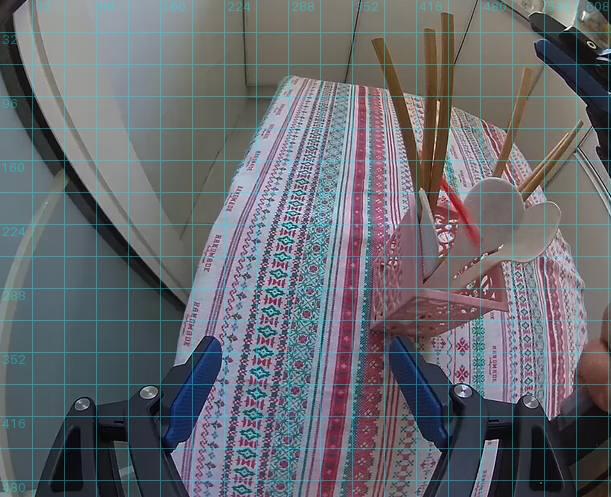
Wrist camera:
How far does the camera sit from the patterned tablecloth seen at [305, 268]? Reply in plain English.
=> The distance from the camera to the patterned tablecloth seen at [305, 268] is 0.243 m.
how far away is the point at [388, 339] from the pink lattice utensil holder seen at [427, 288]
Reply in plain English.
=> The direct distance between the pink lattice utensil holder seen at [427, 288] and the point at [388, 339] works out to 0.092 m.
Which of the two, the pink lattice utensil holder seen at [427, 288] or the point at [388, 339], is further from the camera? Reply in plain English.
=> Ranking the pink lattice utensil holder seen at [427, 288] and the point at [388, 339] by depth, the farther comes out as the point at [388, 339].
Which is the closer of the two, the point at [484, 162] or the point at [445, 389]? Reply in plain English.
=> The point at [484, 162] and the point at [445, 389] differ in depth, and the closer of them is the point at [445, 389].
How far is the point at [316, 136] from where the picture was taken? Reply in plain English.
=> From where the picture was taken, the point at [316, 136] is about 0.356 m away.
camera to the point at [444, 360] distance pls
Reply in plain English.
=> The camera is separated from the point at [444, 360] by 0.207 m.
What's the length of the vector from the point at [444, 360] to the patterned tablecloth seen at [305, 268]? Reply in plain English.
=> The distance from the point at [444, 360] to the patterned tablecloth seen at [305, 268] is 0.163 m.
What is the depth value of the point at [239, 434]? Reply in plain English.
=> From the look of it, the point at [239, 434] is 0.164 m from the camera.
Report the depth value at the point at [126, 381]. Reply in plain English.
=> The estimated depth of the point at [126, 381] from the camera is 0.252 m.
